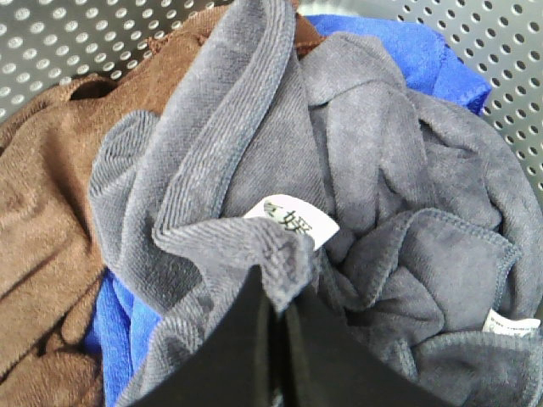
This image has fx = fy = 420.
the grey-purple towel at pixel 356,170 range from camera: 0.200 metres.
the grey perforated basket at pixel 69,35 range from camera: 0.180 metres.
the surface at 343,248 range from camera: 0.210 metres.
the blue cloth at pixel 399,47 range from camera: 0.233 metres.
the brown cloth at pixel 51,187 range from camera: 0.189 metres.
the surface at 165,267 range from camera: 0.176 metres.
